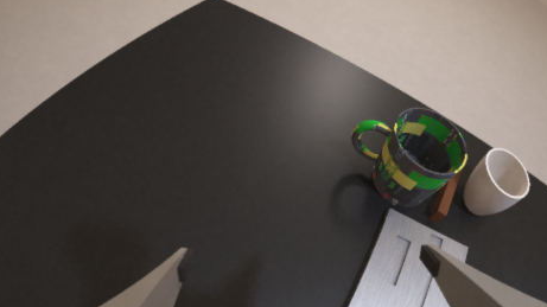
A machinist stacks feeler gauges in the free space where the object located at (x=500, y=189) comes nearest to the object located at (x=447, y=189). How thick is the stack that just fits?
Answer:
12 mm.
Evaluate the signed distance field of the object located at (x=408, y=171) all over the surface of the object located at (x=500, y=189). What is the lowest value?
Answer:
33 mm.
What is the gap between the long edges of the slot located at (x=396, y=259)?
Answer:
16 mm.
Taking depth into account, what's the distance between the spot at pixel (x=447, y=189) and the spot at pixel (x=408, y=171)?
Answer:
86 mm.
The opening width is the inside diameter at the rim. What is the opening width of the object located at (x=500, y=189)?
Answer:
61 mm.
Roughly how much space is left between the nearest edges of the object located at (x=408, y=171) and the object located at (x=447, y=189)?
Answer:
11 mm.
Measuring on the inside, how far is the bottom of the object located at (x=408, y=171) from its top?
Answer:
69 mm.
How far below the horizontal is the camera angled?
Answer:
55°.
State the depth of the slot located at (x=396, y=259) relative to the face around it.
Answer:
4 mm.
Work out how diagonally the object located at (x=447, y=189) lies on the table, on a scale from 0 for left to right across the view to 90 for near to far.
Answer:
54°.
